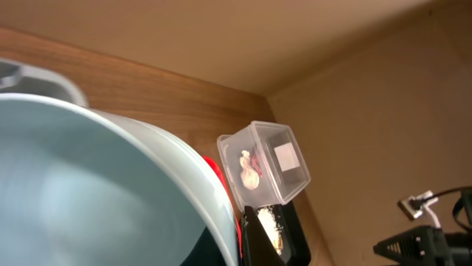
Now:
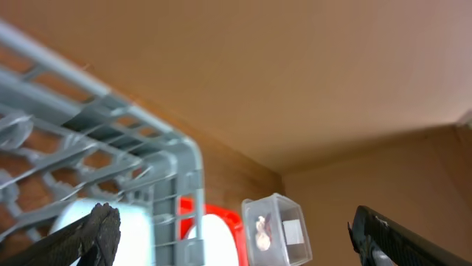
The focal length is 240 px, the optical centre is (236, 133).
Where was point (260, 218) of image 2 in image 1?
[244, 152]
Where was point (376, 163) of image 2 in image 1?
[371, 60]
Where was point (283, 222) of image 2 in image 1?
[274, 149]
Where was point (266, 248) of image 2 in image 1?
[256, 185]
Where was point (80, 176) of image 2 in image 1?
out of view
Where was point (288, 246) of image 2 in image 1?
[284, 173]
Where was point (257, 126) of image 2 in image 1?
[211, 37]
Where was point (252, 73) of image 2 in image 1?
out of view
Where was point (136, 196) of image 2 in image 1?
out of view
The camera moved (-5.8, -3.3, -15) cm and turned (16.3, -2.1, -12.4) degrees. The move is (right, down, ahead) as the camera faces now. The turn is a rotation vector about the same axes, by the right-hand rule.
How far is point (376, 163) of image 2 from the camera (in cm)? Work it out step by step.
Same point in image 1: (371, 60)
Lens distortion: small
With the camera's turn undone = (371, 60) rotated by (-16.3, 2.1, 12.4) degrees = (384, 160)
Parallax in x = 384 - 376 = 8 px, too small to triangulate
Estimated depth ≈ 102.4 cm
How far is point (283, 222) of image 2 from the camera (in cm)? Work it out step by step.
Same point in image 1: (274, 149)
Lens distortion: small
With the camera's turn undone = (274, 149) rotated by (-16.3, 2.1, 12.4) degrees = (274, 230)
Parallax in x = 274 - 283 = -9 px, too small to triangulate
Estimated depth ≈ 88.1 cm
